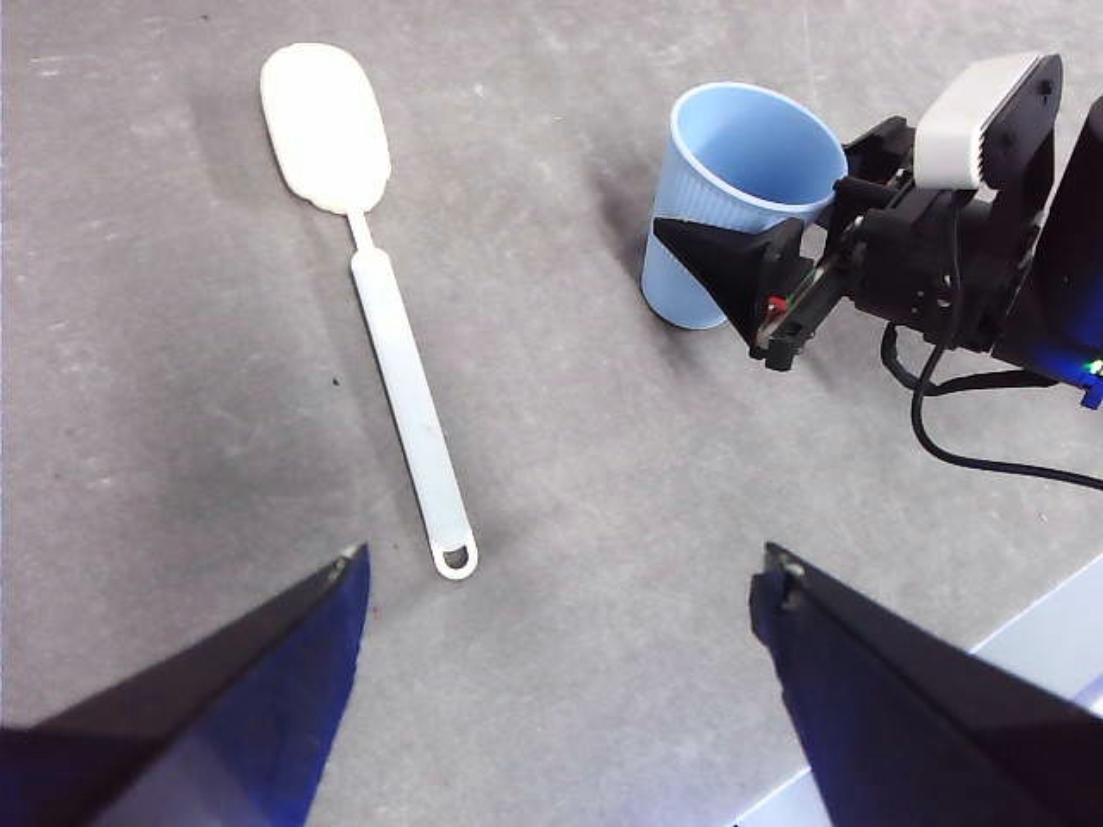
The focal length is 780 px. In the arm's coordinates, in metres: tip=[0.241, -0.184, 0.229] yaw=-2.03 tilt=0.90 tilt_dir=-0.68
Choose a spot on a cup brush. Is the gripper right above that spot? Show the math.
Cup brush: at (383, 293)
Going straight down, the gripper lands at: (421, 740)
Gap right in the picture ≈ -0.040 m
Gap up in the picture ≈ 0.202 m
Picture right, in the arm's axes = (cos(yaw), sin(yaw)) = (cos(-2.03), sin(-2.03)) = (-0.443, -0.896)
Picture up, in the arm's axes = (-sin(yaw), cos(yaw)) = (0.896, -0.443)
Move = gap right × picture right + gap up × picture up = -0.040 × (-0.443, -0.896) + 0.202 × (0.896, -0.443) = (0.199, -0.054) m
Target = tip + move = (0.241, -0.184) + (0.199, -0.054) = (0.440, -0.238) m
Length of the move = √(0.199² + (-0.054)²) = 0.206 m
Lined up (within 0.02 m)? 0.206 ≥ 0.02, so no
